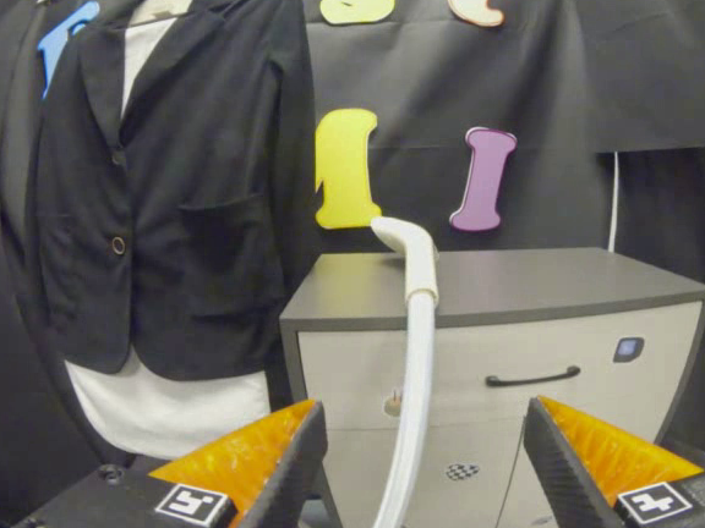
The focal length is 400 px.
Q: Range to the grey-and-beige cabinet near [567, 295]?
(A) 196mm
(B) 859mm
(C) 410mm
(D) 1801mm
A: (C) 410mm
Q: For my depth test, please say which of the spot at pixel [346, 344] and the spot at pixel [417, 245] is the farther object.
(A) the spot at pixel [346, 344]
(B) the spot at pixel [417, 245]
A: (B) the spot at pixel [417, 245]
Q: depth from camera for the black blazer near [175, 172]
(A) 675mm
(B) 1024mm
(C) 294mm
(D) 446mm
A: (D) 446mm
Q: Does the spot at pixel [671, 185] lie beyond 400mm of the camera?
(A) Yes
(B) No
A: (A) Yes
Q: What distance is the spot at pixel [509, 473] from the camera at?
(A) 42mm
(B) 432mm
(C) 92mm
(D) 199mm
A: (B) 432mm
